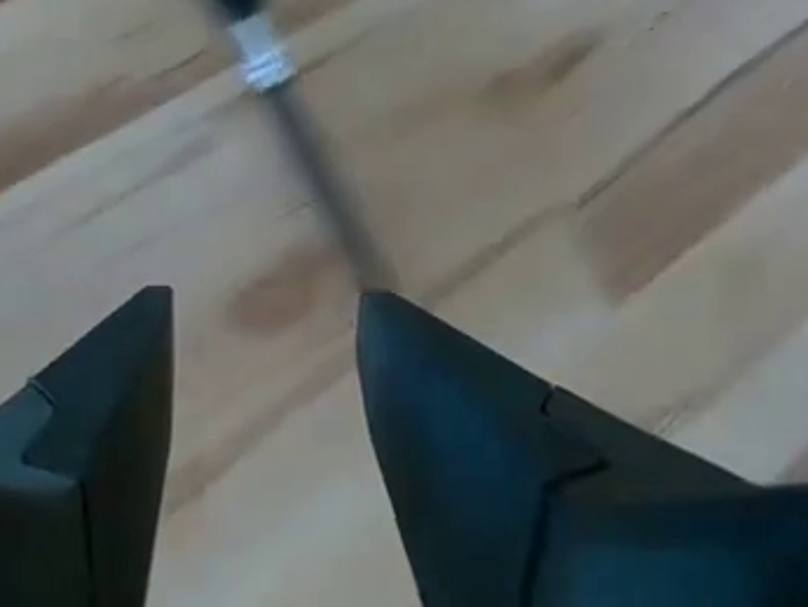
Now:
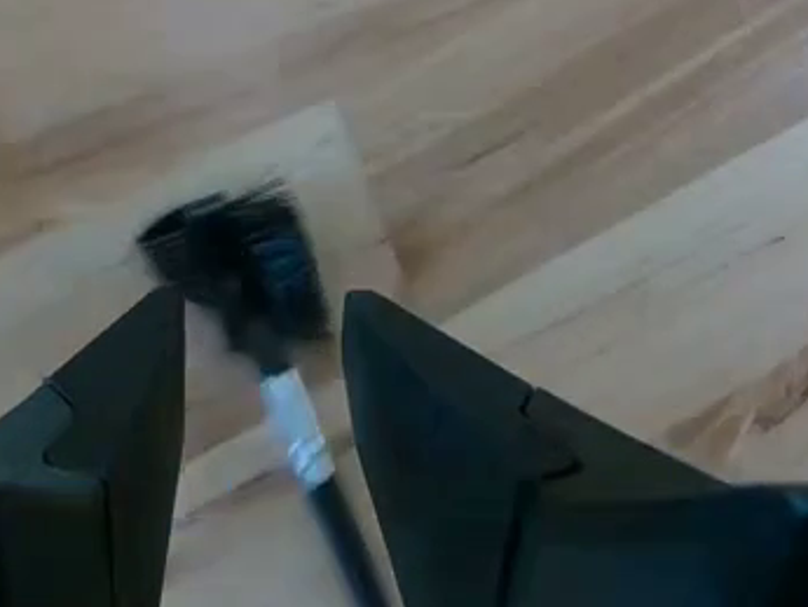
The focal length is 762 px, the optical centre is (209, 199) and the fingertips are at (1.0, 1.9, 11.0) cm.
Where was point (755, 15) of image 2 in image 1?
out of view
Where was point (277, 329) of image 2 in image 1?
[239, 5]
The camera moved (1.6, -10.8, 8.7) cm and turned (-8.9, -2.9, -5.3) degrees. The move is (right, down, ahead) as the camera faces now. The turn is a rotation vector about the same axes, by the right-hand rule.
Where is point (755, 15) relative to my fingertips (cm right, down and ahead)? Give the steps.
Match in image 1: out of view, so can't triangulate
Estimated depth ≈ 13.3 cm
Right of the camera ≈ 9.7 cm
Down from the camera ≈ -3.3 cm
Offset = (right, down, depth) - fingertips = (9.7, -3.3, 13.3) - (1.0, 1.9, 11.0) = (8.7, -5.2, 2.3) cm
Between the fingers? no
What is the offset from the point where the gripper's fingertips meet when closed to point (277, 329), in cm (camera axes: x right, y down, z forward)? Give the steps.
Match in image 1: (239, 5)
Lens distortion: small
Corrected for the turn = (239, 5) rotated by (8.9, 2.9, 5.3) degrees = (305, -123)
Disparity in y = -123 - 329 = -452 px
Pixels from centre = -123 - 199 = -322 px
Depth = (focal length × move down - pixels from centre × move ahead) / disparity = (762 × (-10.8) - (-322) × 8.7) / (-452) = (-8229.6 - (-2801.4)) / (-452) = -5428.2 / (-452) = 12.0 cm
Right of the camera = (x - centre x) × depth / focal length = (277 - 209) × 12.0 / 762 = 1.1 cm
Down from the camera = (y - centre y) × depth / focal length = (329 - 199) × 12.0 / 762 = 2.0 cm
Offset = (right, down, depth) - fingertips = (1.1, 2.0, 12.0) - (1.0, 1.9, 11.0) = (0.1, 0.1, 1.0) cm
Between the fingers? maybe
